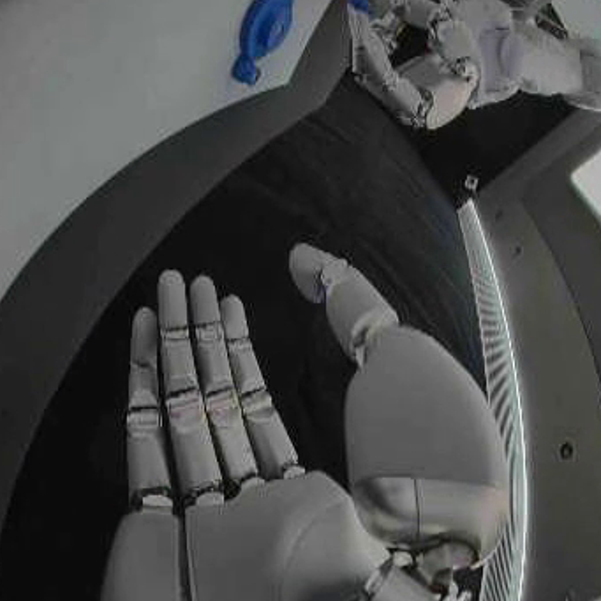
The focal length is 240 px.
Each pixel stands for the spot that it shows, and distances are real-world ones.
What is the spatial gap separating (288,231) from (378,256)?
0.45m

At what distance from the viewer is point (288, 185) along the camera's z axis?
0.91m

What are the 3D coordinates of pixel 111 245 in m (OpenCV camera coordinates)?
(-0.166, -0.043, 0.168)

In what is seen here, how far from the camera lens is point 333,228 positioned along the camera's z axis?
941 mm

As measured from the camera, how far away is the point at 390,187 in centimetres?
143.0

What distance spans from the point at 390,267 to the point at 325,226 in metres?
0.36

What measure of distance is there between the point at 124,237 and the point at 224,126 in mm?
150

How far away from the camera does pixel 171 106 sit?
139mm

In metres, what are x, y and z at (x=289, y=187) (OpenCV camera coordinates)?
(-0.042, -0.361, 0.906)

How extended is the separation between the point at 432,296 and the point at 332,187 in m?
0.71

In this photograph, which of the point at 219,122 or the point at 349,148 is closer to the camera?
the point at 219,122

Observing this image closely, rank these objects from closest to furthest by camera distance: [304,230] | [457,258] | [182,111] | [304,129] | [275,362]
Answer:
[182,111] < [275,362] < [304,230] < [304,129] < [457,258]

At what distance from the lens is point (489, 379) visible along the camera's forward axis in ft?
3.90

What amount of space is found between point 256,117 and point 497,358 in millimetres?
1705

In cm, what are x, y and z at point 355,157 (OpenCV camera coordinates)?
(32.7, -70.6, 133.7)

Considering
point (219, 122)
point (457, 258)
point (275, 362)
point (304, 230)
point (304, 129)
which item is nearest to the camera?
point (219, 122)

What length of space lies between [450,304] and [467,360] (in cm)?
29.8

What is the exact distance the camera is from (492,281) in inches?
60.50

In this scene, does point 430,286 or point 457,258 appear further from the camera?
point 457,258

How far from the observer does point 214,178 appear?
1.045 feet

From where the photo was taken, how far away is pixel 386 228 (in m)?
1.18

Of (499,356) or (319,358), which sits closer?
(319,358)

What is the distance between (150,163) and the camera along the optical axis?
0.530 feet
